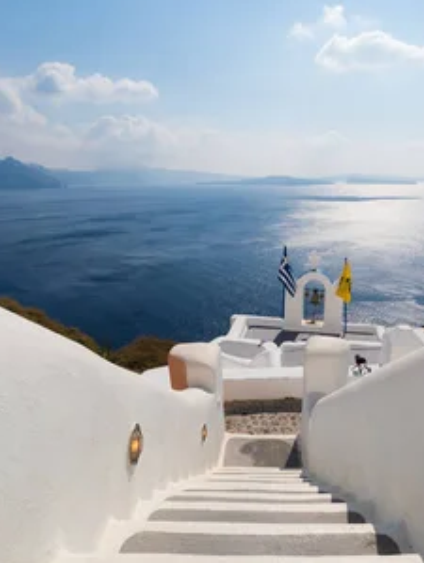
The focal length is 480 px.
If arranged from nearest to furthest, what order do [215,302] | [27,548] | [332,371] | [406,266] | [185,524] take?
[27,548] < [185,524] < [332,371] < [215,302] < [406,266]

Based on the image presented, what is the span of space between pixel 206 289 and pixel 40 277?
17995 mm

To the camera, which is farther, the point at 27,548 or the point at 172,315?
the point at 172,315

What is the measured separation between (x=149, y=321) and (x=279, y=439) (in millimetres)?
32530

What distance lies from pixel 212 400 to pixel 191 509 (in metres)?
3.80

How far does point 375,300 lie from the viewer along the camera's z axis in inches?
1936

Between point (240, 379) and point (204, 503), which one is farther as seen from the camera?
point (240, 379)

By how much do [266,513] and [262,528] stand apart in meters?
0.78

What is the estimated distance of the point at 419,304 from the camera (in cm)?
4726

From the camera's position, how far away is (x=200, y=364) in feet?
23.4

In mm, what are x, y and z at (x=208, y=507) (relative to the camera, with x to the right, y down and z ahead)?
(-16, 1588, 3230)

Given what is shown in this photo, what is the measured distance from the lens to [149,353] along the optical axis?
1822 centimetres

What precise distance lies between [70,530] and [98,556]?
210 millimetres

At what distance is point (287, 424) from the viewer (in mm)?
9927

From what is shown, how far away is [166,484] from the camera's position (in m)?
4.23

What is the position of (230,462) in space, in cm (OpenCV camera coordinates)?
(36, 320, 814)

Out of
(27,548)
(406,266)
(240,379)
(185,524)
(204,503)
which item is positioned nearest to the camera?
(27,548)

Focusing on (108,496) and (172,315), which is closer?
(108,496)

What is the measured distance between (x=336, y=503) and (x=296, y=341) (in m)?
13.7

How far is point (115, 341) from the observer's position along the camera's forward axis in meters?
36.1

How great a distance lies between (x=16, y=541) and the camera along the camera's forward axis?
68.0 inches

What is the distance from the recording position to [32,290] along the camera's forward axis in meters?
49.2

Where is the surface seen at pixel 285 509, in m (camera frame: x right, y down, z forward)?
(0.52, 1.60, 3.16)
